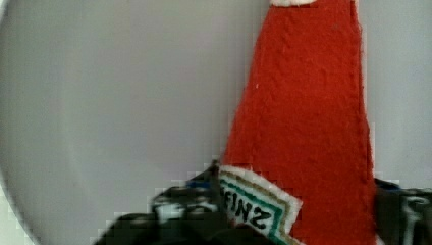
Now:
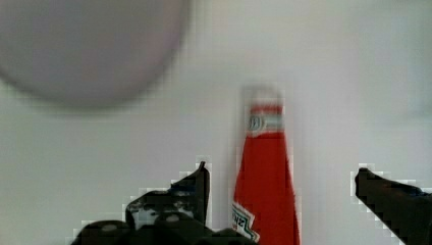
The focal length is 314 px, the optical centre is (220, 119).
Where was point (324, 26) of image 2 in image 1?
out of view
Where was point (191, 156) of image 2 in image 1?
out of view
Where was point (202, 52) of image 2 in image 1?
out of view
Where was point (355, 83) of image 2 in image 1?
out of view
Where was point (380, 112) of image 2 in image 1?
out of view
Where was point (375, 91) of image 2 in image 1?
out of view
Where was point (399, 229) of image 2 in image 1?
on the gripper
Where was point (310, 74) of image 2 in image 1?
out of view
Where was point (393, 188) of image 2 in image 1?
on the gripper
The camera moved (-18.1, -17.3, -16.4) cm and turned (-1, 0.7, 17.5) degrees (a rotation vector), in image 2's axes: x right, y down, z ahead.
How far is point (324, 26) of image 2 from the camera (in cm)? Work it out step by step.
Match in image 1: out of view, so can't triangulate
Estimated depth ≈ 31.7 cm
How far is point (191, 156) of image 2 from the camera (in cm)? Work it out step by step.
Match in image 1: out of view, so can't triangulate
Estimated depth ≈ 30.9 cm
